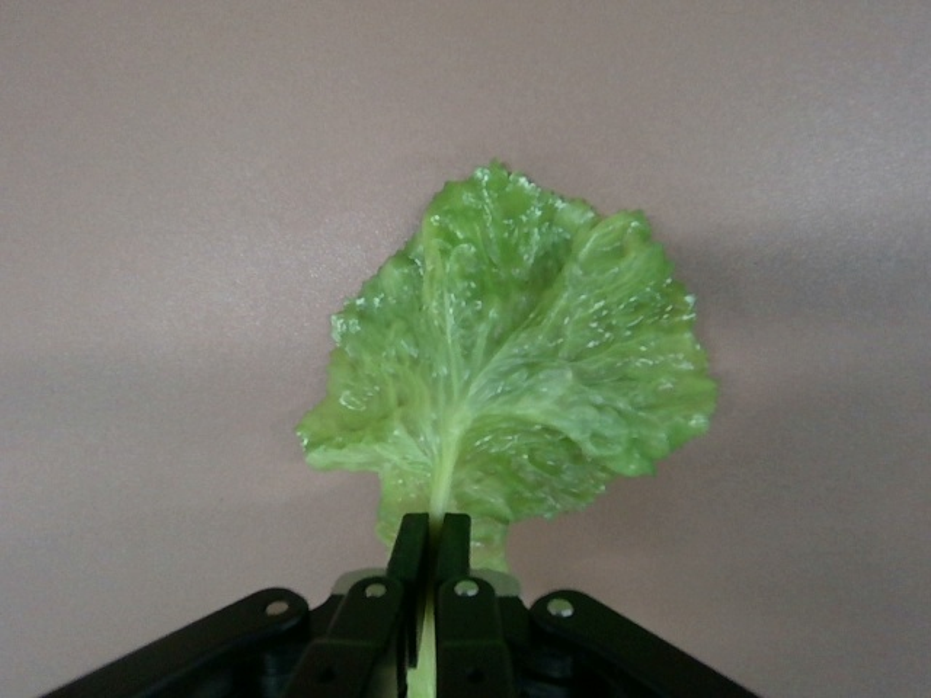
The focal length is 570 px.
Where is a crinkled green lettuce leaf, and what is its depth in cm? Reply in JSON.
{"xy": [518, 364], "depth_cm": 17.9}
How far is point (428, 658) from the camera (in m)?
0.14
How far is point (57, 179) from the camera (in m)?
0.20
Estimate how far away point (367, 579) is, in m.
0.12
